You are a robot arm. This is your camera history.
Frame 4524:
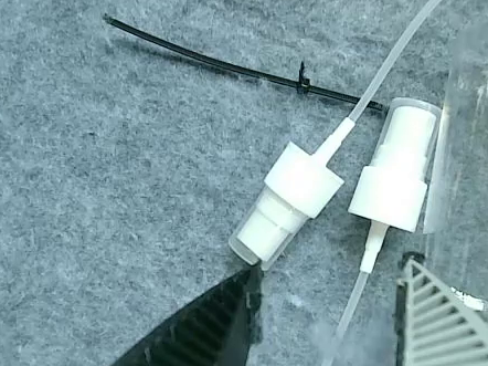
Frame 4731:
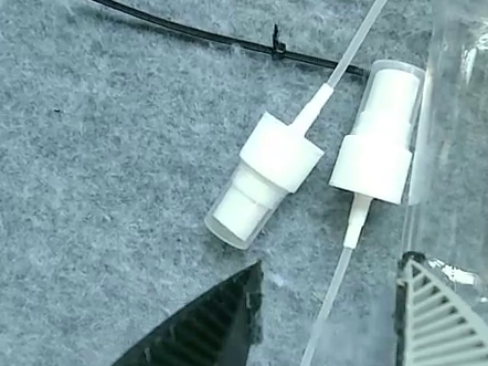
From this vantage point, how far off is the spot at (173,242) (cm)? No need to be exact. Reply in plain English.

The range from the camera to the spot at (173,242) is 18 centimeters.

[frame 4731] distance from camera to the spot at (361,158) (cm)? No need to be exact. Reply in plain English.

The spot at (361,158) lies at roughly 15 centimeters from the camera.

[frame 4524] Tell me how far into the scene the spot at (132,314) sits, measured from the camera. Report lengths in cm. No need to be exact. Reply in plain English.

The estimated depth of the spot at (132,314) from the camera is 19 centimeters.

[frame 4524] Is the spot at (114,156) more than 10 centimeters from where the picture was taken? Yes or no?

Yes

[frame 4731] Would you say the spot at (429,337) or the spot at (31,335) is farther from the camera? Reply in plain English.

Out of the spot at (429,337) and the spot at (31,335), the one further from the camera is the spot at (31,335).

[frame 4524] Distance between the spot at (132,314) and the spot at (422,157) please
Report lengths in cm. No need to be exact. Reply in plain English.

A straight line from the spot at (132,314) to the spot at (422,157) would be 12 centimeters long.

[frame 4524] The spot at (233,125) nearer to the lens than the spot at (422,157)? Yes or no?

No

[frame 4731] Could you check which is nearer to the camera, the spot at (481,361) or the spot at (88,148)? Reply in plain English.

Depth-wise, of the spot at (481,361) and the spot at (88,148), the nearer is the spot at (481,361).

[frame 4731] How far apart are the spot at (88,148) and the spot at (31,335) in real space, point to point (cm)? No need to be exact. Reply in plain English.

Going straight from the spot at (88,148) to the spot at (31,335) covers 7 centimeters.

